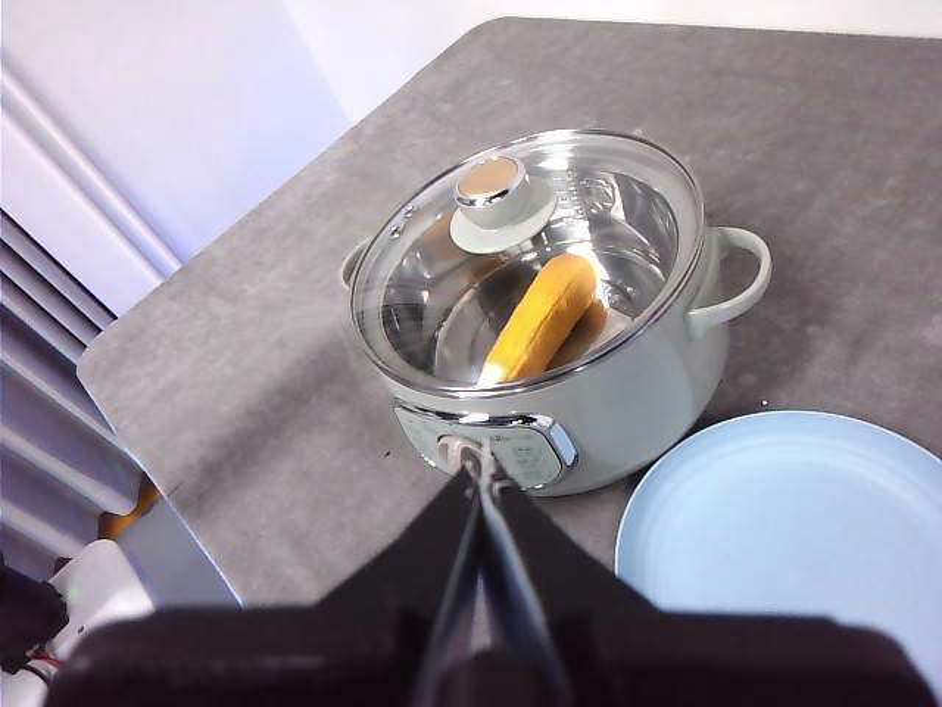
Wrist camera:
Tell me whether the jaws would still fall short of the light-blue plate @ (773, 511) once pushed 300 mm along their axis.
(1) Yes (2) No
2
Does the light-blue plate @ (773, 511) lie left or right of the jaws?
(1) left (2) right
2
